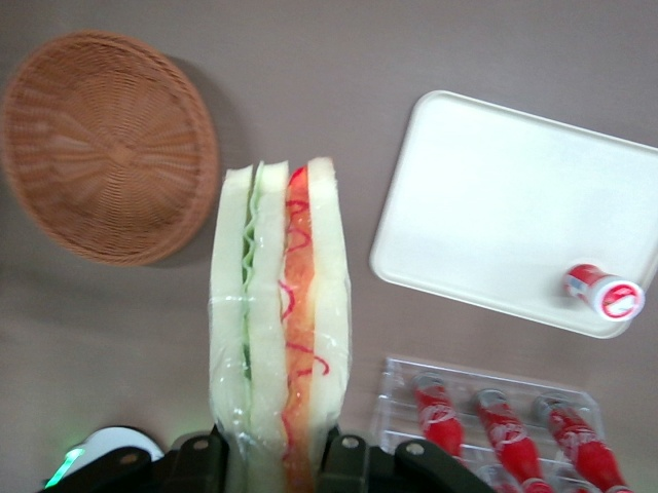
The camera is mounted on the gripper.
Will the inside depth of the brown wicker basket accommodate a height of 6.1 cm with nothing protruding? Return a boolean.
False
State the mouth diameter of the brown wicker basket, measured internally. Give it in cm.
26.9 cm
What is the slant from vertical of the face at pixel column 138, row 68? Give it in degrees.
49 deg
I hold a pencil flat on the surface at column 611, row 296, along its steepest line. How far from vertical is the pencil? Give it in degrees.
77 deg
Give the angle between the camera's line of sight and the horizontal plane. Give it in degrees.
77 deg
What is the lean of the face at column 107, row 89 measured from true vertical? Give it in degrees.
79 deg
